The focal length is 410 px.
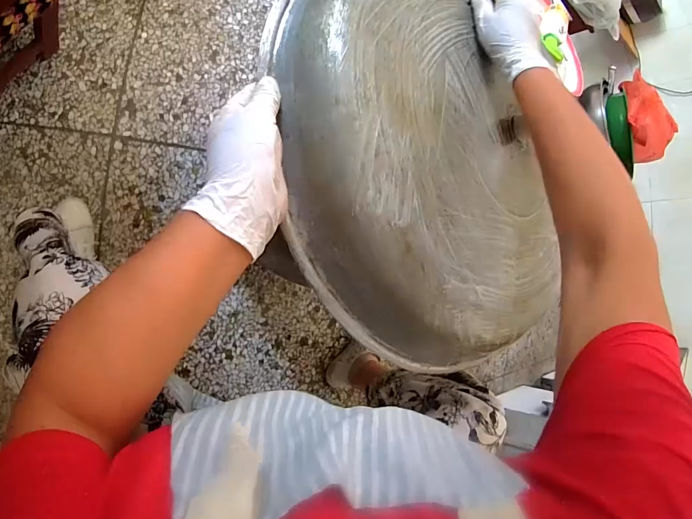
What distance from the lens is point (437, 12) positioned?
34.9cm

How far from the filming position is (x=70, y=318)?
213mm

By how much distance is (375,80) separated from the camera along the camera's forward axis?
0.302 metres

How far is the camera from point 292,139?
0.305 meters

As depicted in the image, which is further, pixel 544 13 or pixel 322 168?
pixel 544 13

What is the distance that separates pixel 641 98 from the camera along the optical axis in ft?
2.754

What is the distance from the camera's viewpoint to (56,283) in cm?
25.0

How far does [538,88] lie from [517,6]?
11.2 cm

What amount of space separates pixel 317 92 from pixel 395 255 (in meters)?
0.141

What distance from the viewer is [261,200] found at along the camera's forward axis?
0.867ft

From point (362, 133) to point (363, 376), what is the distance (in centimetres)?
64.4

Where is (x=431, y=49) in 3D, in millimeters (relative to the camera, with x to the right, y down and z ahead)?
(85, -193, 338)

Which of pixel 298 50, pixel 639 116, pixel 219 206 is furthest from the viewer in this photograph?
pixel 639 116

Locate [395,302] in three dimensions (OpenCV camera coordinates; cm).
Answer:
(4.2, 3.7, 34.7)

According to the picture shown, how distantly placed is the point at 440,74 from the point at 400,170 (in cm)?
11.5

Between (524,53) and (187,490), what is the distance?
42.9 cm

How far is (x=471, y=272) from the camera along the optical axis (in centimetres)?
36.9

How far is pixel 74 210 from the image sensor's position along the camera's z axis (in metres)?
0.582

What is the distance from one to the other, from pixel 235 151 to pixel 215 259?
0.073 m

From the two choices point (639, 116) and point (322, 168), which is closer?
point (322, 168)

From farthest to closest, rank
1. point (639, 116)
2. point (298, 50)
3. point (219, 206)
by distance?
point (639, 116)
point (298, 50)
point (219, 206)

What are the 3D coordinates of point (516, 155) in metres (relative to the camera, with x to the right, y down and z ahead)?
(0.194, -0.113, 0.419)

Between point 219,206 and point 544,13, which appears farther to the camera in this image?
point 544,13
